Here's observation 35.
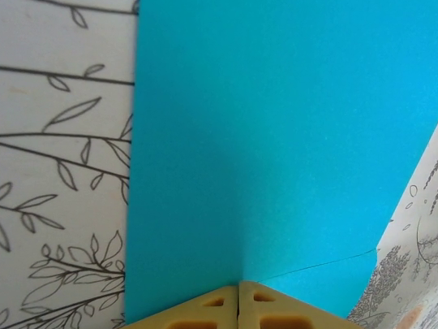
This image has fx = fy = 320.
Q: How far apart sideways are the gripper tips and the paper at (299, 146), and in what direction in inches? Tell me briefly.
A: That's 0.6 inches right.
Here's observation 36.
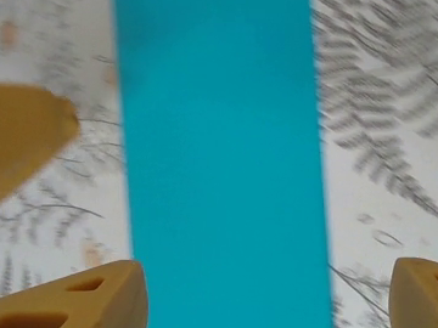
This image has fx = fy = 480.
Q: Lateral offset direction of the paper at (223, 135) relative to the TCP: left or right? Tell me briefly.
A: That's left.
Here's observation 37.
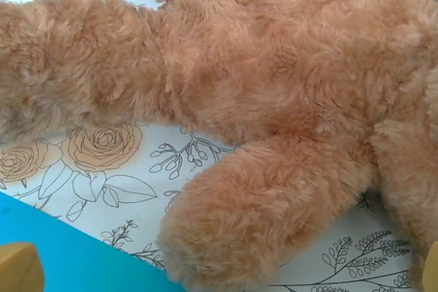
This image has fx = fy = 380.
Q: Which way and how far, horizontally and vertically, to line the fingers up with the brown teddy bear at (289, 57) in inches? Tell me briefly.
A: 0.8 inches right and 1.2 inches up, roughly.
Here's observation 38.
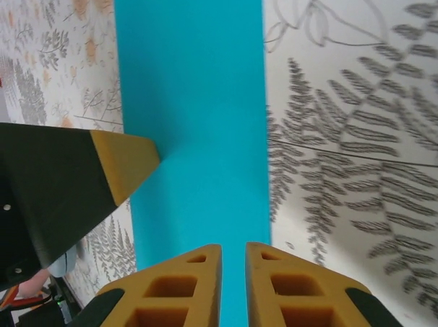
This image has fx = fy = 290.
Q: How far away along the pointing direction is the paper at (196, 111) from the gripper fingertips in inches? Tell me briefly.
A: About 2.4 inches.
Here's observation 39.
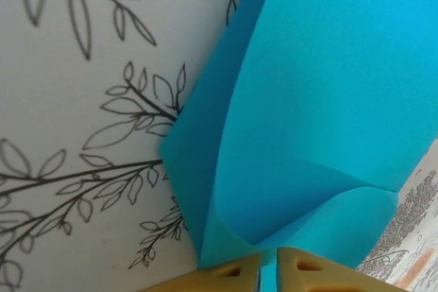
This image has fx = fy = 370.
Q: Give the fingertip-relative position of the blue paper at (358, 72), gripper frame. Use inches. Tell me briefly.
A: To get to the blue paper at (358, 72): 0.7 inches right, 1.9 inches up and 0.3 inches forward.
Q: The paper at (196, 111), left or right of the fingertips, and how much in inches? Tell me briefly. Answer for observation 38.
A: Something like 0.7 inches left.
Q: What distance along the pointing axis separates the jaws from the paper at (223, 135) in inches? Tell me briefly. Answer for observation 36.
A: Around 3.8 inches forward.
